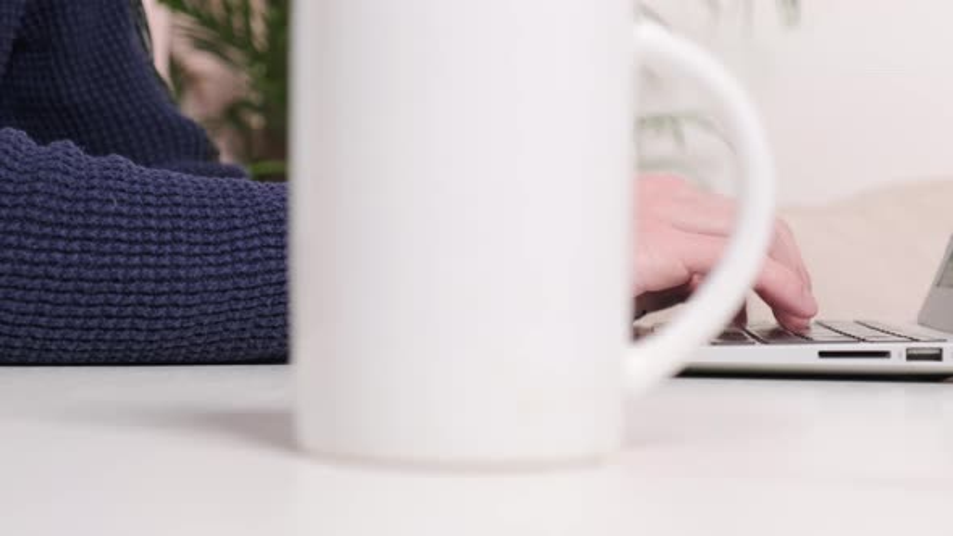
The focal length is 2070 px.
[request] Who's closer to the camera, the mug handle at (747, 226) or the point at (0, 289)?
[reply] mug handle at (747, 226)
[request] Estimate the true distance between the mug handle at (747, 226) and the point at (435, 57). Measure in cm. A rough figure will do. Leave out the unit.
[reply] 9
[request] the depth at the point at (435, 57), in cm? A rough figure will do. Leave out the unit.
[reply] 48
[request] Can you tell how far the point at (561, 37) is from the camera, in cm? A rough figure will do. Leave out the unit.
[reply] 49
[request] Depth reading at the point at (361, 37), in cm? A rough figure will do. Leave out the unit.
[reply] 48
